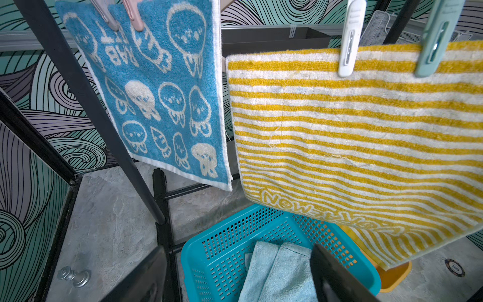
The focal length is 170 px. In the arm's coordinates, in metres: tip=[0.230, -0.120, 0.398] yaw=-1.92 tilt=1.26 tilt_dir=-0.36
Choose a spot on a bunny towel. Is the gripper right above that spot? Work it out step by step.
Bunny towel: at (161, 104)
Where the gripper would land: below the picture
Offset right in the picture ≈ -0.116 m
Offset up in the picture ≈ 0.204 m
Picture right, in the arm's axes = (cos(yaw), sin(yaw)) = (cos(-1.92), sin(-1.92)) = (-0.342, -0.940)
Picture up, in the arm's axes = (-sin(yaw), cos(yaw)) = (0.940, -0.342)
Move = offset right * picture right + offset up * picture up = -0.116 * (-0.342, -0.940) + 0.204 * (0.940, -0.342) = (0.231, 0.039) m
Target = tip + move = (0.230, -0.120) + (0.231, 0.039) = (0.461, -0.081) m
Length of the move = sqrt(0.231^2 + 0.039^2) = 0.234 m
Lined up (within 0.02 m)? 0.234 >= 0.02, so no
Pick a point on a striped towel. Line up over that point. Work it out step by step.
Striped towel: at (353, 146)
Where the gripper would land: below the picture
Offset right in the picture ≈ 0.138 m
Offset up in the picture ≈ 0.117 m
Picture right, in the arm's axes = (cos(yaw), sin(yaw)) = (cos(-1.92), sin(-1.92)) = (-0.342, -0.940)
Picture up, in the arm's axes = (-sin(yaw), cos(yaw)) = (0.940, -0.342)
Move = offset right * picture right + offset up * picture up = 0.138 * (-0.342, -0.940) + 0.117 * (0.940, -0.342) = (0.063, -0.170) m
Target = tip + move = (0.230, -0.120) + (0.063, -0.170) = (0.293, -0.290) m
Length of the move = sqrt(0.063^2 + (-0.170)^2) = 0.181 m
Lined up to begin with (within 0.02 m)? 0.181 >= 0.02, so no
